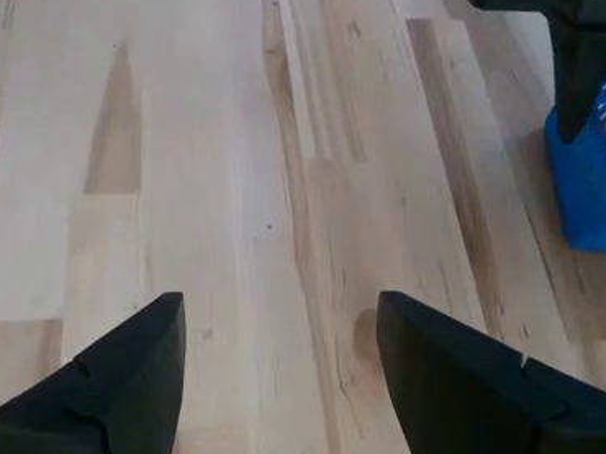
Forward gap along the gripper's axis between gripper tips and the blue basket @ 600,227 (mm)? 157 mm
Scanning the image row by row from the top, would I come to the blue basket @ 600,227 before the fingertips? yes
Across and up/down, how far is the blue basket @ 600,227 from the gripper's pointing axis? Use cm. right: 17.5 cm, down: 4.4 cm
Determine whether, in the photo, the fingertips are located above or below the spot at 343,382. above
